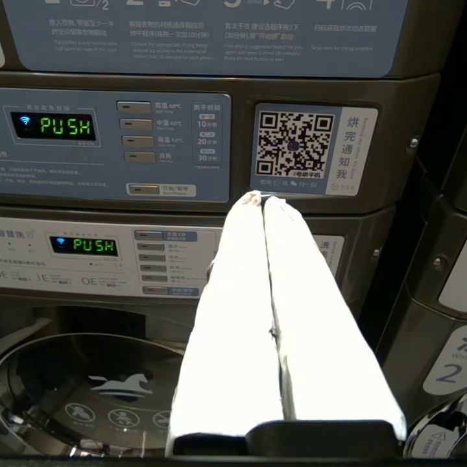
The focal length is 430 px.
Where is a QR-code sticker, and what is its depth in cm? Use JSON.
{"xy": [293, 131], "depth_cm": 35.8}
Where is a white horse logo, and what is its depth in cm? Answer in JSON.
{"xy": [115, 388], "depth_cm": 65.7}
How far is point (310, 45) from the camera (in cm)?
31.2
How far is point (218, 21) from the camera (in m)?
0.302
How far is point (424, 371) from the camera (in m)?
0.557
